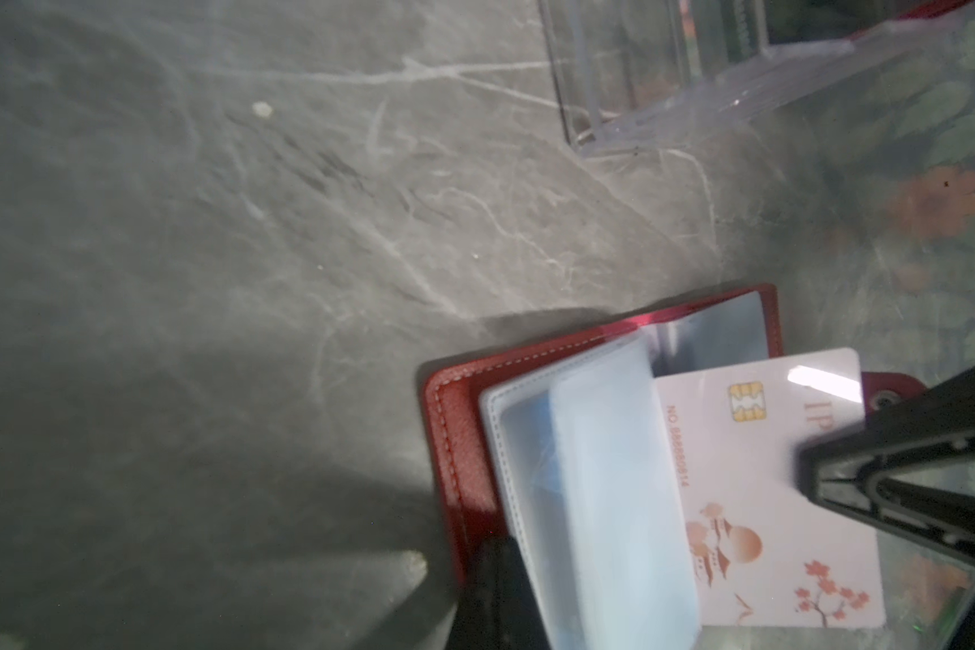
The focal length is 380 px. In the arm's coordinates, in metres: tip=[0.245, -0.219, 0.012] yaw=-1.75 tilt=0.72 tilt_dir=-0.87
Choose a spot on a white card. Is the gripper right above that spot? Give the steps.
White card: at (759, 499)
Going straight down, the gripper lands at: (484, 549)
Error right in the image ≈ 0.082 m
Error up in the image ≈ 0.006 m
Image right, in the arm's axes = (cos(yaw), sin(yaw)) = (cos(-1.75), sin(-1.75)) = (-0.178, -0.984)
Image up, in the arm's axes = (-sin(yaw), cos(yaw)) = (0.984, -0.178)
Move = error right × image right + error up × image up = 0.082 × (-0.178, -0.984) + 0.006 × (0.984, -0.178) = (-0.009, -0.082) m
Goal = tip + move = (0.245, -0.219) + (-0.009, -0.082) = (0.236, -0.301) m
Length of the move = √((-0.009)² + (-0.082)²) = 0.082 m
Lined up (within 0.02 m)? 0.082 ≥ 0.02, so no
